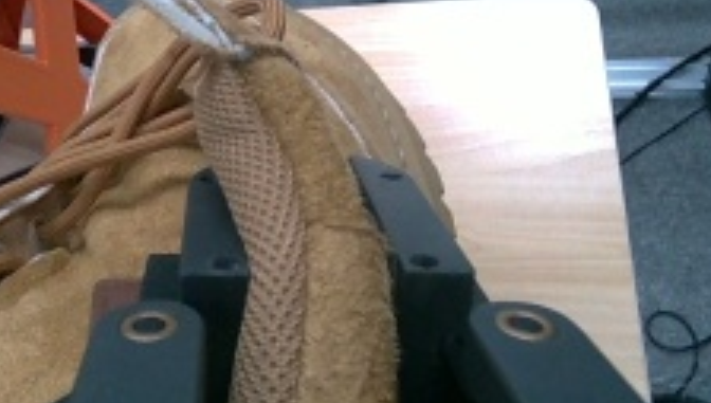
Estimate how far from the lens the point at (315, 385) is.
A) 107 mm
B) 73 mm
B)
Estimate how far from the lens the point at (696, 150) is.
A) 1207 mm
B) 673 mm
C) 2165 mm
A)
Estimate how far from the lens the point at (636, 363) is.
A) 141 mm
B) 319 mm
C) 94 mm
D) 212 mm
B)
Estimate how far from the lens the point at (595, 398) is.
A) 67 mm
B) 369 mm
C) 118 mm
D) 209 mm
A)
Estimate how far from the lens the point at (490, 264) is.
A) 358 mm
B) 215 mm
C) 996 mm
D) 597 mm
A)
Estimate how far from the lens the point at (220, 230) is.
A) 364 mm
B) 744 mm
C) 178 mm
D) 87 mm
D)
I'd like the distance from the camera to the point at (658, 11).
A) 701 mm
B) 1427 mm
B)
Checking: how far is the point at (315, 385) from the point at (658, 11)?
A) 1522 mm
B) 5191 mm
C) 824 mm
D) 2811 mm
A)
